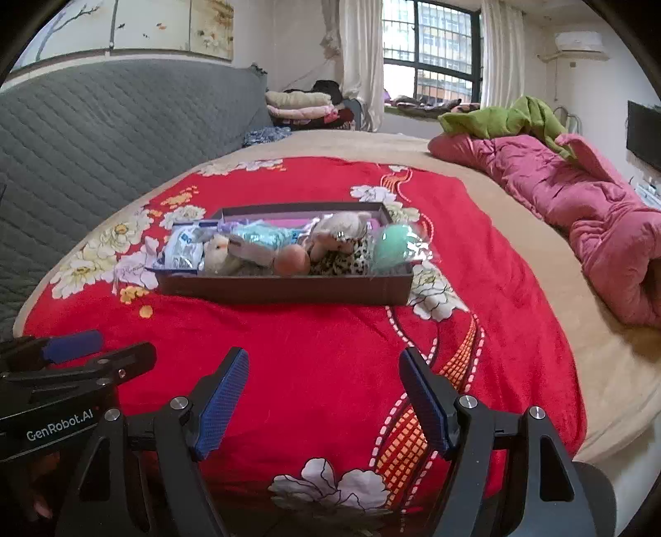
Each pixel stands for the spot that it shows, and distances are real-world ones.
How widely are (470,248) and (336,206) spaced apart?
0.237 m

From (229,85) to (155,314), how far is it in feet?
4.791

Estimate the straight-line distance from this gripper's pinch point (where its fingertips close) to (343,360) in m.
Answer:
0.093

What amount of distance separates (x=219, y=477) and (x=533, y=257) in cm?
55.3

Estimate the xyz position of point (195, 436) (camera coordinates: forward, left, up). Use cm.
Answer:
(6.0, 4.0, -4.7)

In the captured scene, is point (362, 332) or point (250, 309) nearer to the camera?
point (362, 332)

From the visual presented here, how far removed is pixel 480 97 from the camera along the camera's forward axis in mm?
2277

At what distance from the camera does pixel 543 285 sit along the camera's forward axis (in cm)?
29.3

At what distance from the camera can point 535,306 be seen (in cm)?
24.9

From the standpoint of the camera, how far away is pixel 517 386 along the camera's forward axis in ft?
0.570

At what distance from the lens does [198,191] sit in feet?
1.880

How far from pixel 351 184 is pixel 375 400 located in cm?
51.1

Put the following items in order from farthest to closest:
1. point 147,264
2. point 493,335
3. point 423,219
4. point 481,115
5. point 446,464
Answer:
point 481,115, point 423,219, point 147,264, point 493,335, point 446,464

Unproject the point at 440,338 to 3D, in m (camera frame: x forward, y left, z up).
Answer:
(0.216, -0.106, -0.052)

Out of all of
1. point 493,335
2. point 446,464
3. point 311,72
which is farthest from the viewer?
point 311,72

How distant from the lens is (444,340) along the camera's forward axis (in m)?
0.213

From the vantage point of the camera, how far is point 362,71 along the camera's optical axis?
1.910m

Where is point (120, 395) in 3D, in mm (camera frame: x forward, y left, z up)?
(168, 198, -108)

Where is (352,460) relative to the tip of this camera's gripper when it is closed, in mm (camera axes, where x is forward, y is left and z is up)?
(19, -18, -89)

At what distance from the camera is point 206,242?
308 millimetres

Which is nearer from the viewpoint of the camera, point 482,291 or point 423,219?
point 482,291

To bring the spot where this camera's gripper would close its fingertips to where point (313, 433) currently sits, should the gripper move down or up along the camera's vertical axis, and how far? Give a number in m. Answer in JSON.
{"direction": "down", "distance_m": 0.073}

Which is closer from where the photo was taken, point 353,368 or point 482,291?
point 353,368

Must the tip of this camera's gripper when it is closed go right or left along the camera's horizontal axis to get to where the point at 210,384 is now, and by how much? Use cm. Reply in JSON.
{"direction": "left", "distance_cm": 4.5}

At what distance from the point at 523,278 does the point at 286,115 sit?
1928 millimetres

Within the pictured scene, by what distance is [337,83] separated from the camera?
2.113 metres

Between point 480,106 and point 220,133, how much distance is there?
109.33 inches
